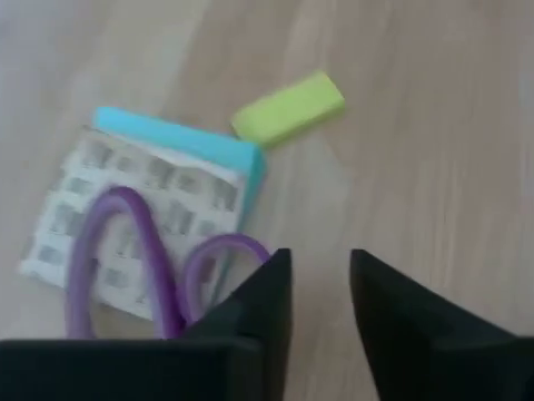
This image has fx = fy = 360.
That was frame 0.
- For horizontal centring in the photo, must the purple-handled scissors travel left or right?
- Right.
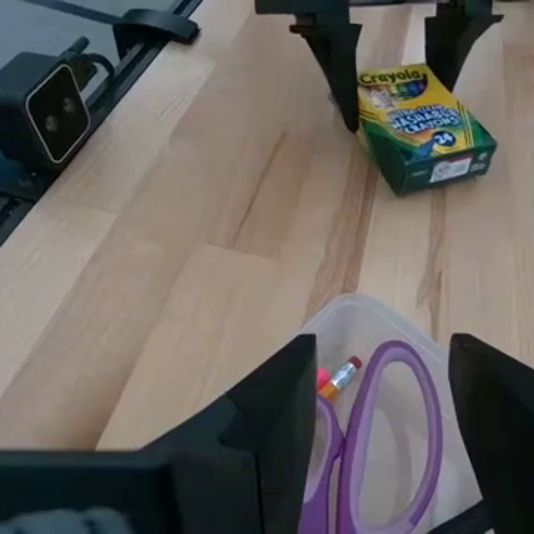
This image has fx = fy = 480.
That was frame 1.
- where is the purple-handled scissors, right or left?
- Right.
